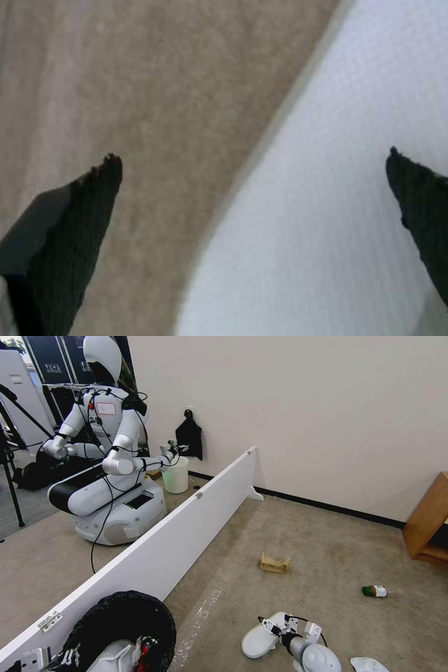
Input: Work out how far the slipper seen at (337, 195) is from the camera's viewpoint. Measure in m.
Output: 0.165 m
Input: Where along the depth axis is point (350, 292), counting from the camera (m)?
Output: 0.154 m
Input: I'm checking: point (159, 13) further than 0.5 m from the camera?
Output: nope
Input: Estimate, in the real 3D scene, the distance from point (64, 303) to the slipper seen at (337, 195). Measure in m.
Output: 0.128 m
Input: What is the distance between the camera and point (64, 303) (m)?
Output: 0.086 m
